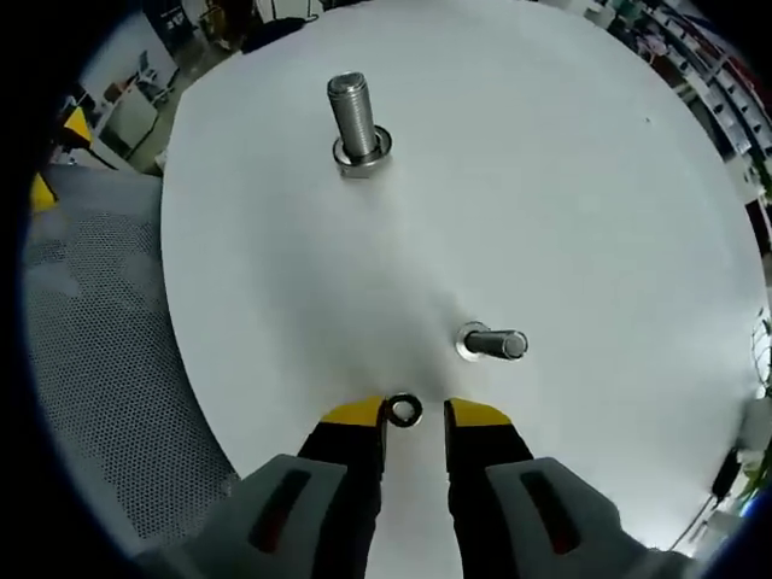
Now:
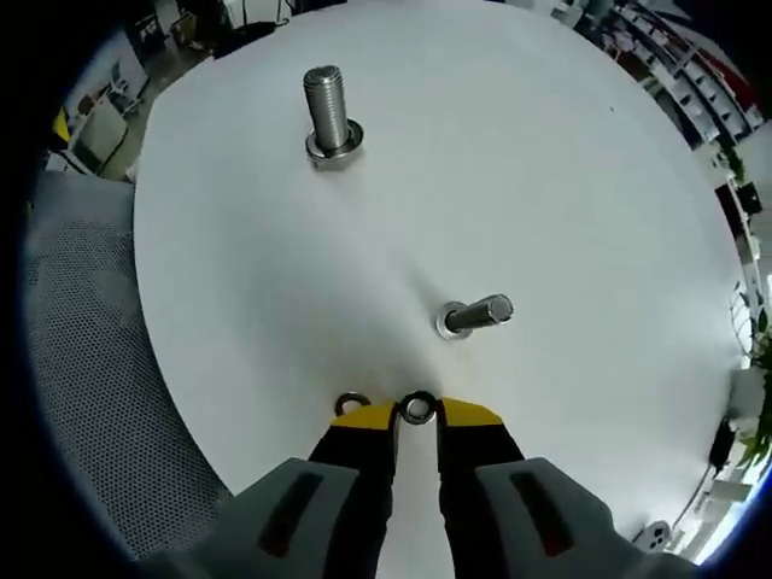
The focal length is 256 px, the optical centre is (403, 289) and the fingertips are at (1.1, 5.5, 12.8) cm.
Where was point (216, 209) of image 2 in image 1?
[242, 208]
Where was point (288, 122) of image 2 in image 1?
[315, 125]
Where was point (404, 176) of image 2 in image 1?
[432, 189]
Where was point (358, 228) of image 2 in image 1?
[384, 240]
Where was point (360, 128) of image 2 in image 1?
[388, 135]
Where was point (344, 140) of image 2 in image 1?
[372, 148]
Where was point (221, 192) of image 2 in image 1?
[247, 192]
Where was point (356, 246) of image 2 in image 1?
[381, 259]
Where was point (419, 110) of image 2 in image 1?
[449, 118]
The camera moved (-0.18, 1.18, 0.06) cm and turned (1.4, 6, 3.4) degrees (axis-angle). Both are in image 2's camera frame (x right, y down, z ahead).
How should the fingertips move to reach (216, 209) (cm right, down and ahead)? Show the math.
In image 1: (242, 208)
Lens distortion: too large to triangulate
Depth ≈ 13.8 cm
Right of the camera ≈ -13.2 cm
Down from the camera ≈ -5.7 cm
From the fingertips = (right, down, depth) - fingertips = (-13.2, -5.7, 13.8) - (1.1, 5.5, 12.8) = (-14.3, -11.2, 1.0) cm
Between the fingers? no
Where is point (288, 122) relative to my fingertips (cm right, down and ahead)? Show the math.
In image 1: (315, 125)
Lens distortion: too large to triangulate
Depth ≈ 15.7 cm
Right of the camera ≈ -9.2 cm
Down from the camera ≈ -13.4 cm
From the fingertips = (right, down, depth) - fingertips = (-9.2, -13.4, 15.7) - (1.1, 5.5, 12.8) = (-10.3, -18.9, 2.9) cm
Between the fingers? no
